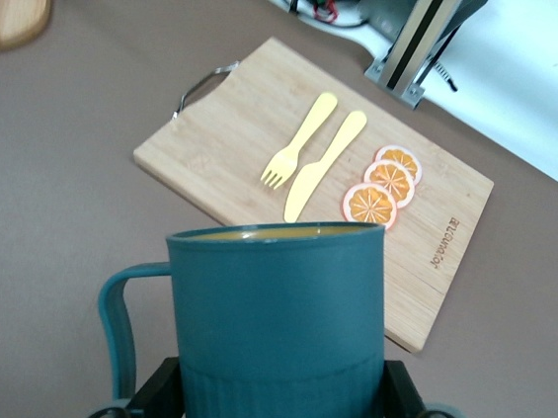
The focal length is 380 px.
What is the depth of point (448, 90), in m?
0.552
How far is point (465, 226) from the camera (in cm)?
42.0
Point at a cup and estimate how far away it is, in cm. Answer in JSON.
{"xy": [279, 301], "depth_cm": 11.1}
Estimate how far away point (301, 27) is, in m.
0.521
